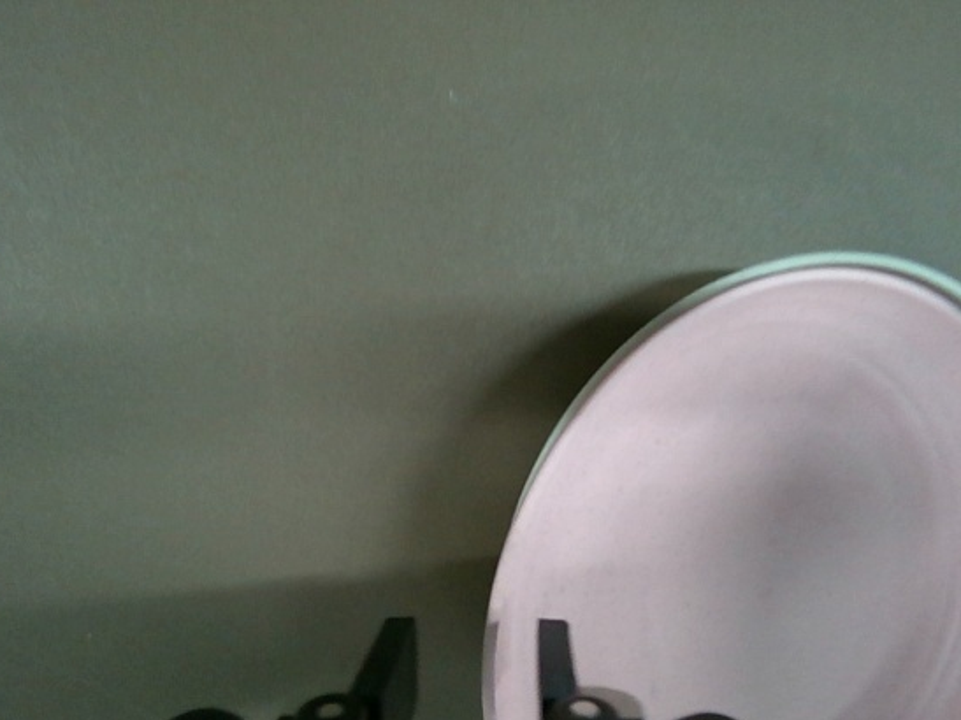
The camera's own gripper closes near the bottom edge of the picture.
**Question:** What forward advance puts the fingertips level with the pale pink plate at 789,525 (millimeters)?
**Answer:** That'd be 45 mm.

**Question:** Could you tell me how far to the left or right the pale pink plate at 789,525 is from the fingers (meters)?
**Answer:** From here, 0.093 m to the right.

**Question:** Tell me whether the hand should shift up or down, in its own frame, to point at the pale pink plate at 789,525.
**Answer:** The gripper should go up.

